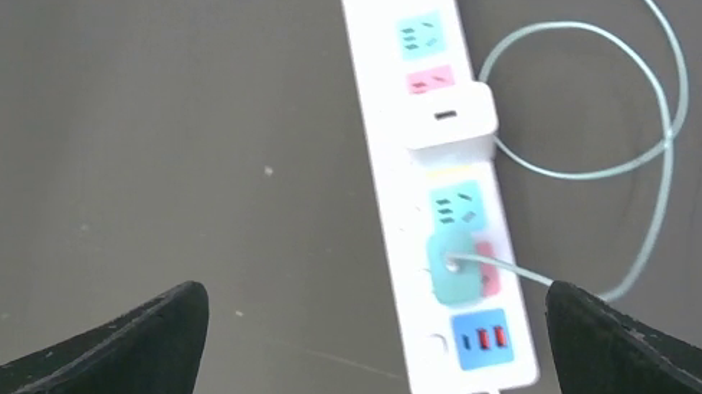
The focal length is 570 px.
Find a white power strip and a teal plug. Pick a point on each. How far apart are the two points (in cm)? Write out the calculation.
White power strip: at (427, 114), depth ≈ 32.3 cm
Teal plug: at (456, 279), depth ≈ 31.1 cm
Gap across the image ≈ 9.4 cm
Depth gap = 32.3 − 31.1 = 1.2 cm
Distance = √(gap across the image² + depth gap²) = √(9.4² + 1.2²) = 9.5 cm
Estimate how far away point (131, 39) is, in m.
0.469
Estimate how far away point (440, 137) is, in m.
0.319
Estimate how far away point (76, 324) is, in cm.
42.9
